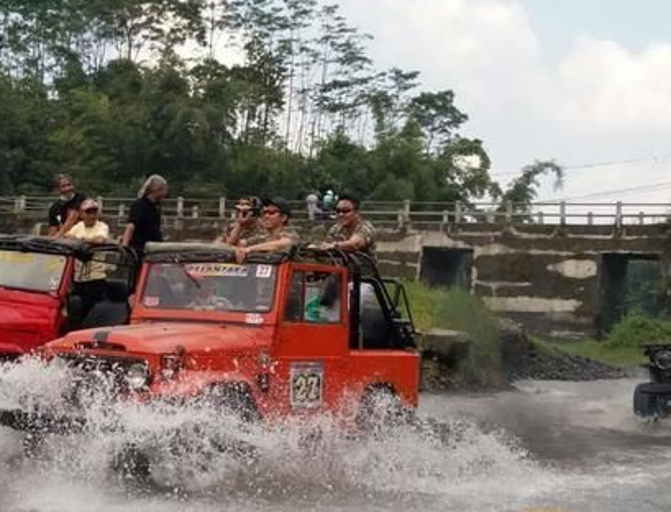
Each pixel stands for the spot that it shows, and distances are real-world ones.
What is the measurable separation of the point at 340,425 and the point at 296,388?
633 millimetres

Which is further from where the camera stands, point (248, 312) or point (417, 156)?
point (417, 156)

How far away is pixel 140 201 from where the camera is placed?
1280 cm

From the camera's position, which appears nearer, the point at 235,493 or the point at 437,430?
the point at 235,493

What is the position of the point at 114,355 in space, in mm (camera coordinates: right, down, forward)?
(-1608, 721, 9501)

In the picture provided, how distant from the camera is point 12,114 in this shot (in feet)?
198

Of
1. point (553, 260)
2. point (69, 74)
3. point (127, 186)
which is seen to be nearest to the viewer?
point (553, 260)

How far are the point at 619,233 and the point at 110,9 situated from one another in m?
39.6

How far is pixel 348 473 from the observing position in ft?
35.0

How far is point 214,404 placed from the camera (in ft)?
30.8

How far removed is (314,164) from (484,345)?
37050 mm

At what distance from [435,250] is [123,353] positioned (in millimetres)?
37133

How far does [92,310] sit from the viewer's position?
12.4m

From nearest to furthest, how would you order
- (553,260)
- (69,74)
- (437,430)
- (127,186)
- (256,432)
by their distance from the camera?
(256,432), (437,430), (553,260), (127,186), (69,74)

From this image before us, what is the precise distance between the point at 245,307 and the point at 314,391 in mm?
866

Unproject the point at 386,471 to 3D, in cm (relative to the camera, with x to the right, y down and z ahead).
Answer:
(42, 180, 1099)

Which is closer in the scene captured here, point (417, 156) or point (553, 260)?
point (553, 260)

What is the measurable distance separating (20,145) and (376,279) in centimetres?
5246

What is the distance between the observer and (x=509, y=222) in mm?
44527

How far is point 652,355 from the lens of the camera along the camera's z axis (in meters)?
17.4

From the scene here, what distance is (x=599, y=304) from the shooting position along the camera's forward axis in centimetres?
4255

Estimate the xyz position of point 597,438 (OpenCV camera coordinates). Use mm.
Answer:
(3279, 2285, 16489)

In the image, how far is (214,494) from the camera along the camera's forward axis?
9.62 m
